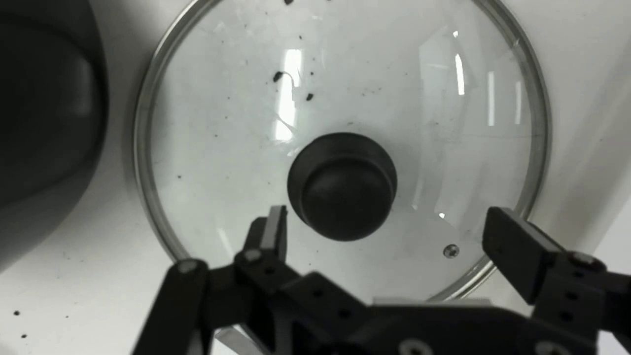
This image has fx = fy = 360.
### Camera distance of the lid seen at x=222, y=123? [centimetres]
~22.3 cm

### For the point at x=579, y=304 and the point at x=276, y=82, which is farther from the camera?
the point at x=276, y=82

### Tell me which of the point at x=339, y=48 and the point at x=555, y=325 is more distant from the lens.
the point at x=339, y=48

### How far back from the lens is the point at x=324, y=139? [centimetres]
~22.0 cm

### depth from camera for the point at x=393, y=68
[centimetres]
~21.2 cm

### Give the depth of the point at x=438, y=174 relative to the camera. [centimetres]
~23.3 cm

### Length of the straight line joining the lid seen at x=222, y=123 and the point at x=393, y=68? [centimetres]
~10.8 cm

